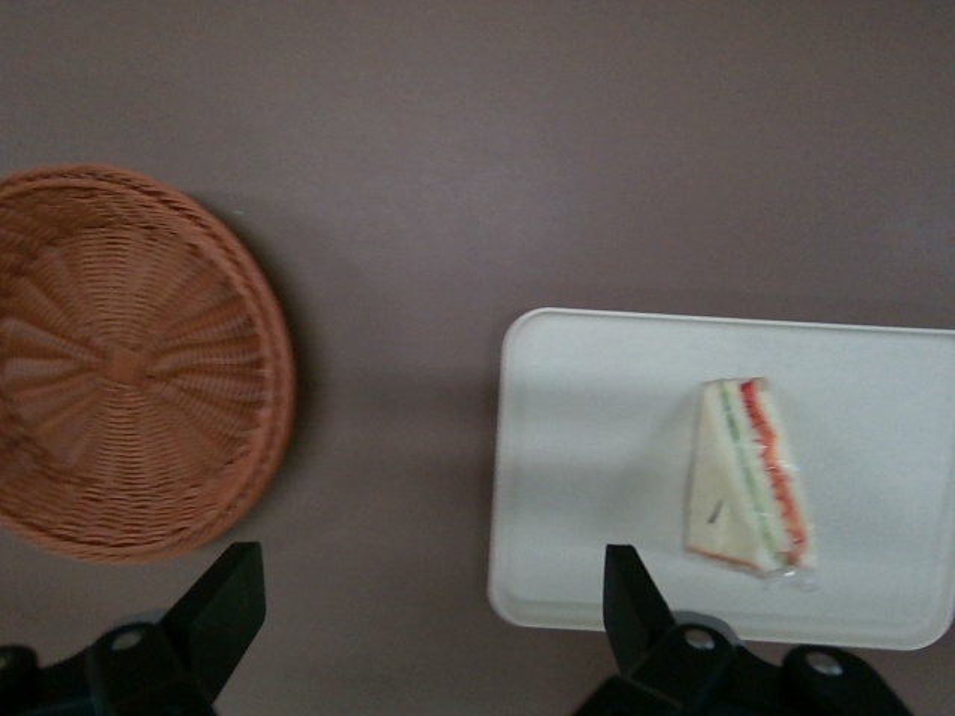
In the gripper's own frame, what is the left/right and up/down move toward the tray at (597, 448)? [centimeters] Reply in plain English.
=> The sideways and vertical offset from the gripper's axis to the tray at (597, 448) is 10.6cm right and 6.3cm down.
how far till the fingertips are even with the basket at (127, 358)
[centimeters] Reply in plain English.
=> 29.8cm more.
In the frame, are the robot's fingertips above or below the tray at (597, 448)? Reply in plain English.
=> In the frame, the robot's fingertips are below the tray at (597, 448).
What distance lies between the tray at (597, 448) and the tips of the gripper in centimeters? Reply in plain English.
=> I'd put it at 31.7cm.
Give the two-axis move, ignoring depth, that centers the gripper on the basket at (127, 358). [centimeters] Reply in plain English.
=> Needs 26.6cm left and 0.9cm up to point at the basket at (127, 358).
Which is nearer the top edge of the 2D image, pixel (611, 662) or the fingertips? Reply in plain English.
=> The fingertips are closer to the top edge than pixel (611, 662).
